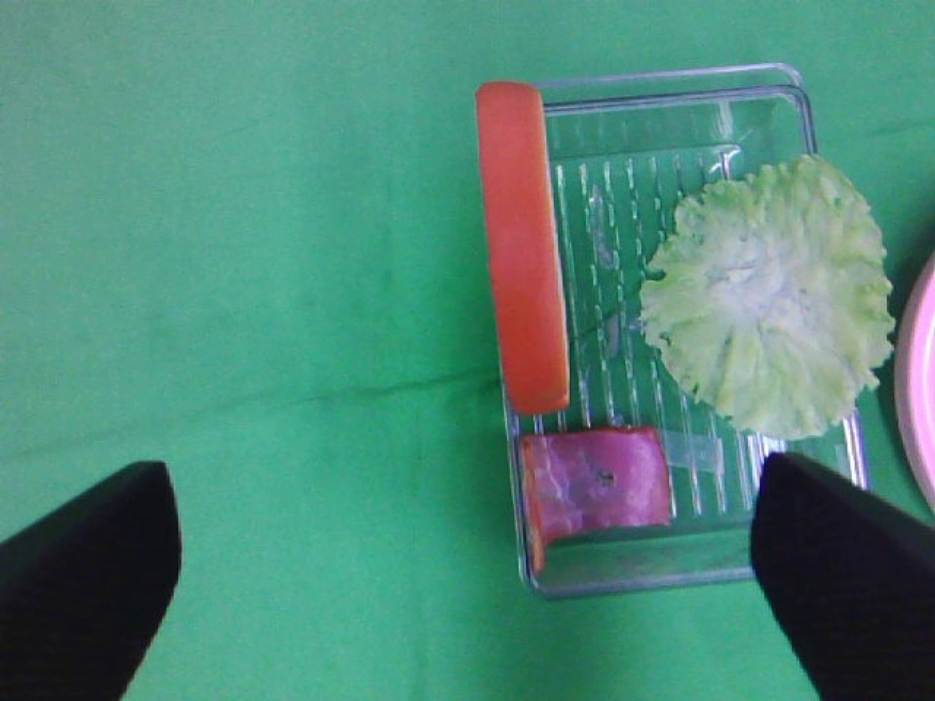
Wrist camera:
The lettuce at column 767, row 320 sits 0.23 m from the gripper's fingertips.
